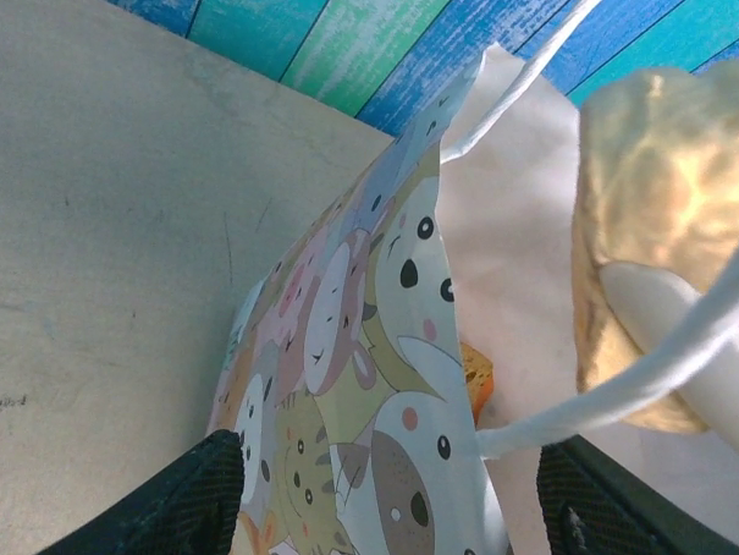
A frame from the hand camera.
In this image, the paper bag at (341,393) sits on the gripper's left.
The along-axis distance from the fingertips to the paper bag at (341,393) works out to 3.3 cm.
